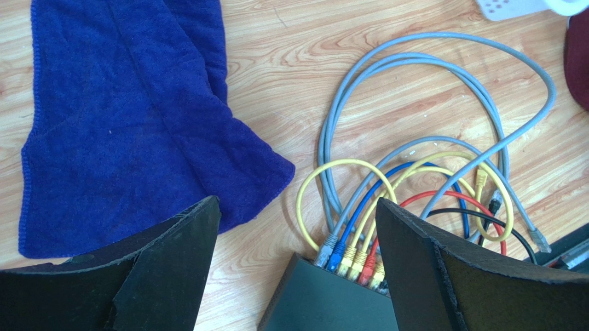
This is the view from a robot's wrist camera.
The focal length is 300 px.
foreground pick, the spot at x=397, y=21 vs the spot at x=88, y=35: The spot at x=88, y=35
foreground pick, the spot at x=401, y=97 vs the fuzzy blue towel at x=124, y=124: The fuzzy blue towel at x=124, y=124
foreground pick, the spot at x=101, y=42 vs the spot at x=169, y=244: The spot at x=169, y=244
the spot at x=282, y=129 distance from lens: 35.5 cm
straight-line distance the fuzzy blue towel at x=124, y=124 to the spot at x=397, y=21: 35.8 cm
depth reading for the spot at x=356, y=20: 38.1 cm
